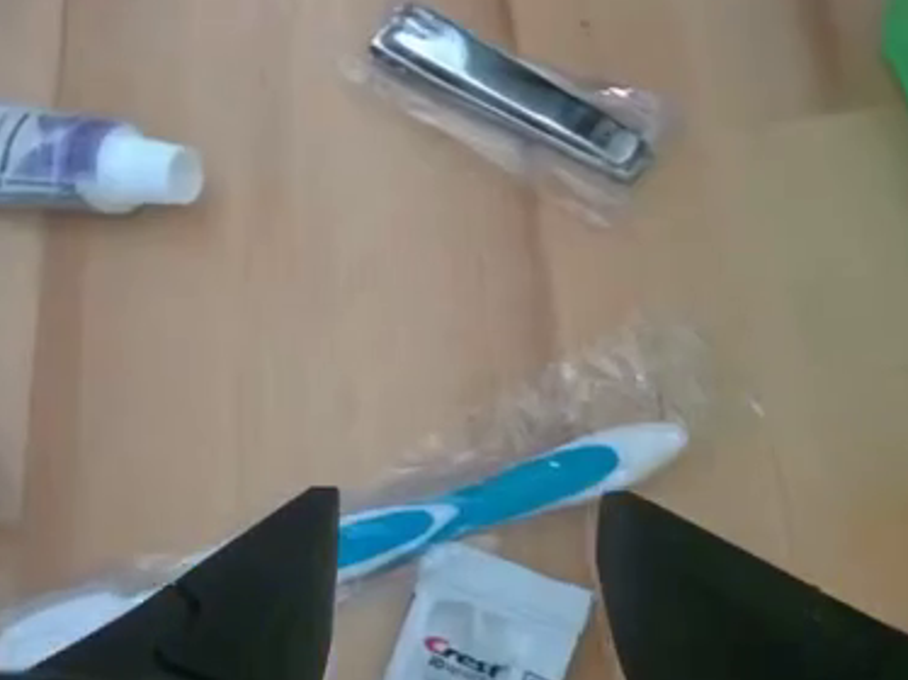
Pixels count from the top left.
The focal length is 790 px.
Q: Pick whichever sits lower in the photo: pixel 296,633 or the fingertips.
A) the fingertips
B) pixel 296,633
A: B)
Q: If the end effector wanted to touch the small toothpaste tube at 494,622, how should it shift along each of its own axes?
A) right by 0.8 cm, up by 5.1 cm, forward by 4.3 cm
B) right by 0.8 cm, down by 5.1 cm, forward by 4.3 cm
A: B)
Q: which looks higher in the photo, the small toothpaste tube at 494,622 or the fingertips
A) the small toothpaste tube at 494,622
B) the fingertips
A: B)
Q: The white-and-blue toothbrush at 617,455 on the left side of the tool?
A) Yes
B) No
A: B)
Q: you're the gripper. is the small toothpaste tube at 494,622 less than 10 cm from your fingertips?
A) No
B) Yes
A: B)
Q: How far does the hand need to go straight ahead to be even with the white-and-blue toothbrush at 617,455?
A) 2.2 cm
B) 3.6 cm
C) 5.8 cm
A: C)
